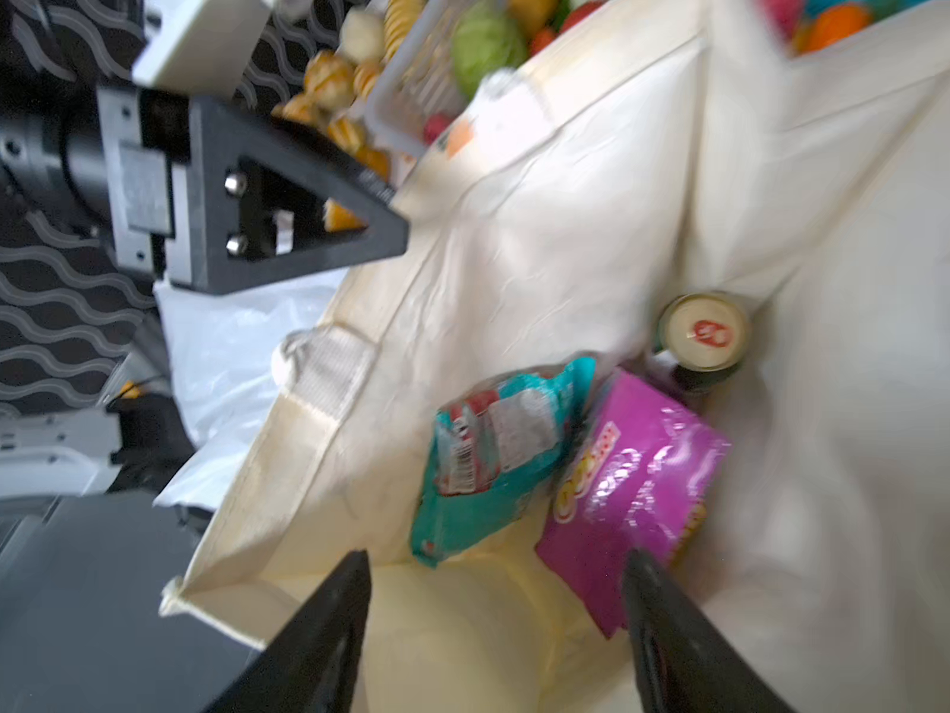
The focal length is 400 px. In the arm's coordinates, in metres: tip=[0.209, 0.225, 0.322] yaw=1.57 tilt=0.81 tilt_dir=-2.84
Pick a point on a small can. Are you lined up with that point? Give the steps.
Small can: at (704, 325)
Where the gripper would land if lowered vertically: (572, 512)
Offset right in the picture ~ 0.096 m
Offset up in the picture ~ 0.115 m
Picture right, in the arm's axes = (cos(yaw), sin(yaw)) = (cos(1.57), sin(1.57)) = (0.001, 1.000)
Picture up, in the arm's axes = (-sin(yaw), cos(yaw)) = (-1.000, 0.001)
Move = offset right * picture right + offset up * picture up = 0.096 * (0.001, 1.000) + 0.115 * (-1.000, 0.001) = (-0.115, 0.096) m
Target = tip + move = (0.209, 0.225) + (-0.115, 0.096) = (0.094, 0.321) m
Distance to move = sqrt((-0.115)**2 + 0.096**2) = 0.150 m
Lined up (within 0.02 m)? 0.150 >= 0.02, so no
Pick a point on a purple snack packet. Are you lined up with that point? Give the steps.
Purple snack packet: at (637, 476)
Where the gripper would land if lowered vertically: (572, 512)
Offset right in the picture ~ 0.040 m
Offset up in the picture ~ 0.021 m
Picture right, in the arm's axes = (cos(yaw), sin(yaw)) = (cos(1.57), sin(1.57)) = (0.001, 1.000)
Picture up, in the arm's axes = (-sin(yaw), cos(yaw)) = (-1.000, 0.001)
Move = offset right * picture right + offset up * picture up = 0.040 * (0.001, 1.000) + 0.021 * (-1.000, 0.001) = (-0.021, 0.040) m
Target = tip + move = (0.209, 0.225) + (-0.021, 0.040) = (0.188, 0.265) m
Distance to move = sqrt((-0.021)**2 + 0.040**2) = 0.045 m
Lined up (within 0.02 m)? 0.045 >= 0.02, so no
